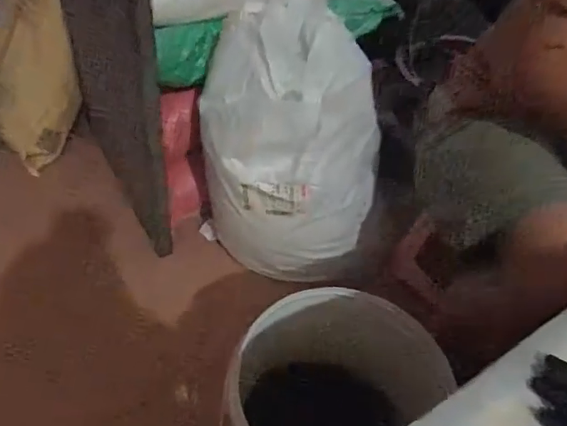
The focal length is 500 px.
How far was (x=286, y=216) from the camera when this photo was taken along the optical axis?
938 mm

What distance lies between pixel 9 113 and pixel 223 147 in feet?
2.05

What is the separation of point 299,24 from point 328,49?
0.08m

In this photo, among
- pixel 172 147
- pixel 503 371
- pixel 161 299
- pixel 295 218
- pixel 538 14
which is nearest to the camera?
pixel 503 371

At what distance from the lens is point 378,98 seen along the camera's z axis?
1.31m

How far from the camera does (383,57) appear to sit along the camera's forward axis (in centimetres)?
130.5

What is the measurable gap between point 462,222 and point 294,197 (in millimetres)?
284

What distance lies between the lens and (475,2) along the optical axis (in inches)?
45.99

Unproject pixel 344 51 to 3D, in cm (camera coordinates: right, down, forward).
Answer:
(12.0, -32.0, 100.6)

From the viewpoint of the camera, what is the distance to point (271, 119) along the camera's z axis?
86.9 cm

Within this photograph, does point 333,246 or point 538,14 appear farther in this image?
point 333,246

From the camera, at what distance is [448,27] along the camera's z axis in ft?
3.98

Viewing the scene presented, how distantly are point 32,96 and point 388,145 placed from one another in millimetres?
891

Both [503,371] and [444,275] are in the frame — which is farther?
[444,275]

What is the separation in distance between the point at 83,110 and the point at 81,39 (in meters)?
0.17

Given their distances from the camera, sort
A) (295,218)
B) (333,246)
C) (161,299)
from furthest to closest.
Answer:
1. (161,299)
2. (333,246)
3. (295,218)

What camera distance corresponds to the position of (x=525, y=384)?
386 millimetres

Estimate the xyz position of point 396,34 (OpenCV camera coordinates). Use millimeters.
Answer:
(279, -445, 1272)

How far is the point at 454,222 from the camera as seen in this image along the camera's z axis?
85.1cm

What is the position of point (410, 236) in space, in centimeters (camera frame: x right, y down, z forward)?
(26.9, 5.0, 108.3)

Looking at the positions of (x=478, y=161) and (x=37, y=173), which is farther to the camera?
(x=37, y=173)

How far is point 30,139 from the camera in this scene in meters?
1.19

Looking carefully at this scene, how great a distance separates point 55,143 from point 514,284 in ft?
3.46
